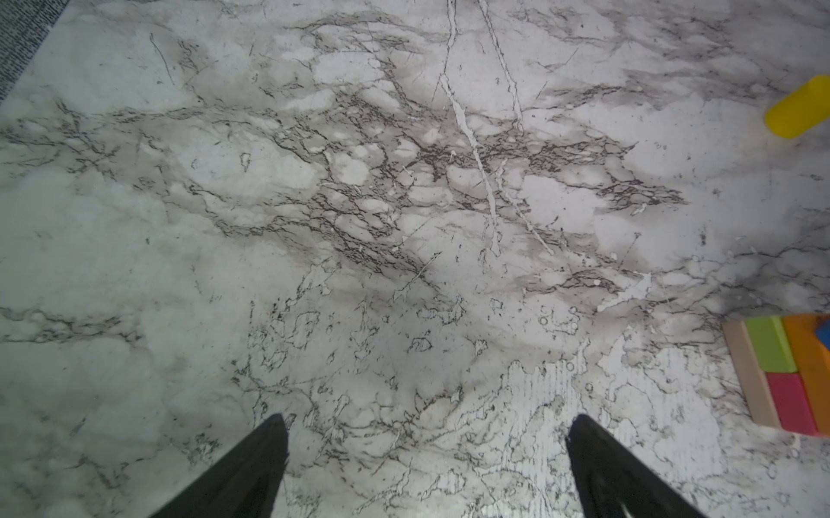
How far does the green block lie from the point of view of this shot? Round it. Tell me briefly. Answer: Looking through the camera, the green block is about 17 centimetres away.
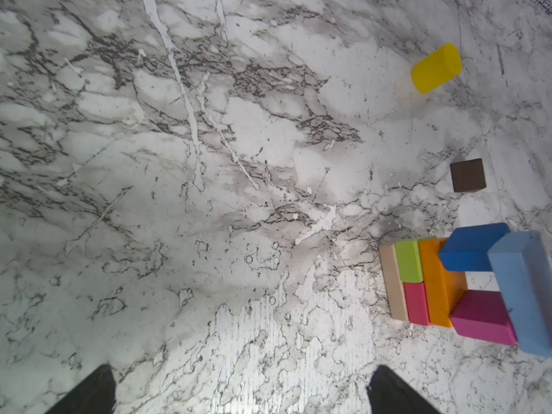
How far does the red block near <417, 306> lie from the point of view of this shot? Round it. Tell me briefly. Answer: Looking through the camera, the red block near <417, 306> is about 20 centimetres away.
